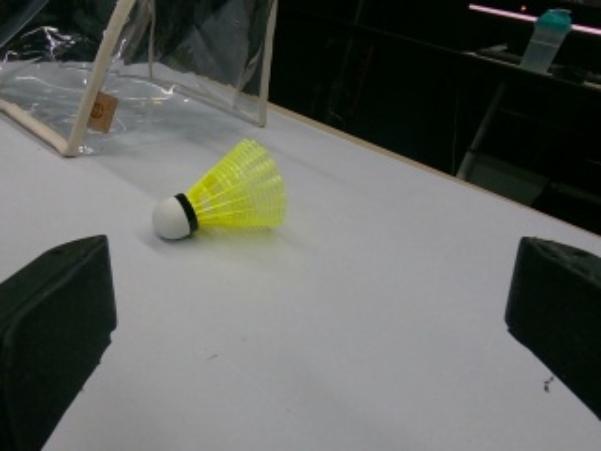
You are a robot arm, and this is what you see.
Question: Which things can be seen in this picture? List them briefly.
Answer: Shuttlecock, clear plastic bag, bottle, white table, gripper jaws

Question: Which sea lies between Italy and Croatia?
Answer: The Adriatic Sea

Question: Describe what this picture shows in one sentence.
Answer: A yellow shuttlecock with a white tip lies on a white table between two dark gripper jaws, with a clear plastic bag with pale edging behind it and a bottle in the dark background.

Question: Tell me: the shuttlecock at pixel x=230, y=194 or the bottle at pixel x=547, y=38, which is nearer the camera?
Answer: The shuttlecock is closer to the camera.

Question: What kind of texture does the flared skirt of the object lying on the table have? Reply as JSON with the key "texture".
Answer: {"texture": "ribbed mesh"}

